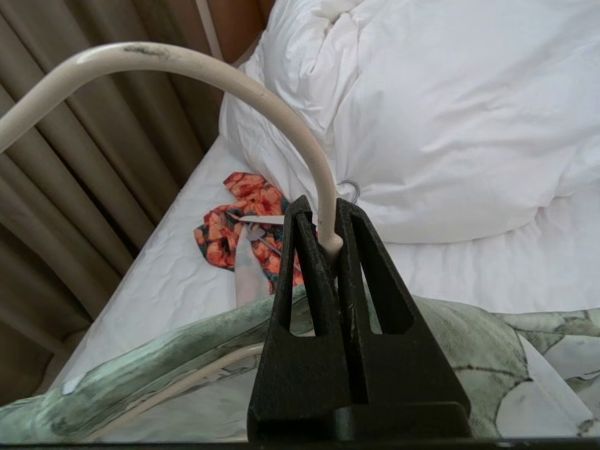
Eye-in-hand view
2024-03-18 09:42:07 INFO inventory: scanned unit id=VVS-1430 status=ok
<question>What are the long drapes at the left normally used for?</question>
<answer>covering a window</answer>
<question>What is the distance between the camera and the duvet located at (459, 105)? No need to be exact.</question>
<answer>76 cm</answer>
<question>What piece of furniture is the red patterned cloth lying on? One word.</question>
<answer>bed</answer>
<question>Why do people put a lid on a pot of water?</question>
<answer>A lid traps heat so the water boils faster.</answer>
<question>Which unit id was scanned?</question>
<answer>VVS-1430</answer>
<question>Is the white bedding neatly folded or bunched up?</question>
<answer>bunched up</answer>
